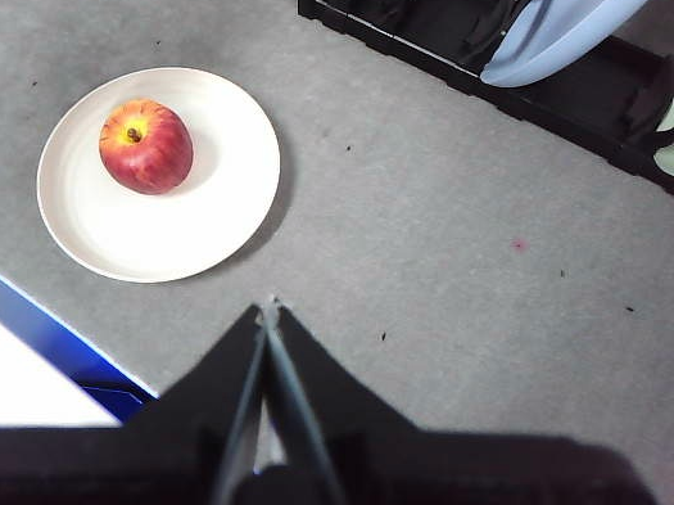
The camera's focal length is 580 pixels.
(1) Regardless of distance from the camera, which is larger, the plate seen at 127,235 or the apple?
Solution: plate
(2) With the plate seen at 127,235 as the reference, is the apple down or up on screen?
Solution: up
